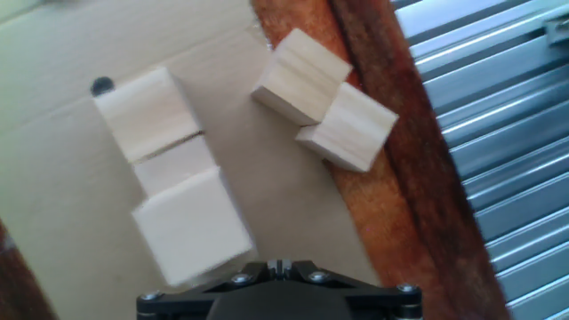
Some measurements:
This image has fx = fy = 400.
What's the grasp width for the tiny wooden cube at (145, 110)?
Around 6.3 centimetres.
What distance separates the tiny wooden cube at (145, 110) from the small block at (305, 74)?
Around 13.4 centimetres.
